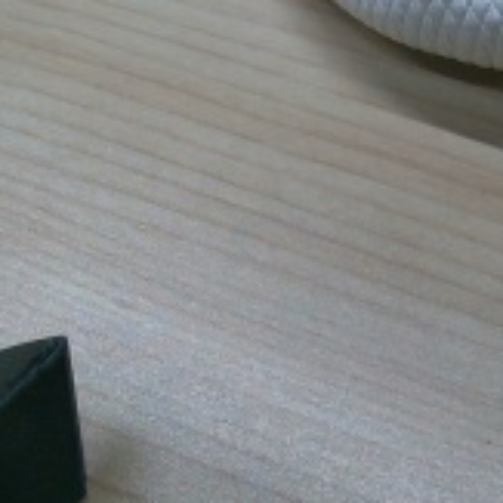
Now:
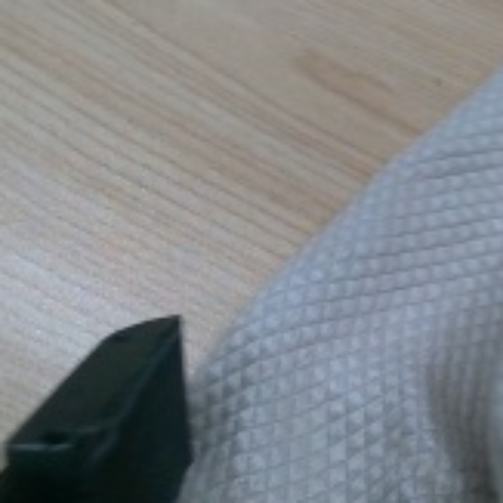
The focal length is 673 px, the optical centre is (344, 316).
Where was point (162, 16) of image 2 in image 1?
out of view
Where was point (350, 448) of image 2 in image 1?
out of view
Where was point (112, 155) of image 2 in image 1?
out of view
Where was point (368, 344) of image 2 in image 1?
out of view
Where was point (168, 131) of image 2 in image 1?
out of view
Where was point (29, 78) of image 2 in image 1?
out of view
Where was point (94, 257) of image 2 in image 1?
out of view
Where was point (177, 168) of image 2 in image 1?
out of view
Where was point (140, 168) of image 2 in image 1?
out of view
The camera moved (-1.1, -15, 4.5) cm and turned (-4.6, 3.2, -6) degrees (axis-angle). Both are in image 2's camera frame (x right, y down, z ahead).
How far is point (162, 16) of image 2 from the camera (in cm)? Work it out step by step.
Same point in image 1: out of view, so can't triangulate
Estimated depth ≈ 14.0 cm
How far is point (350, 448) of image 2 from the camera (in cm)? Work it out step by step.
Same point in image 1: out of view, so can't triangulate
Estimated depth ≈ 9.1 cm
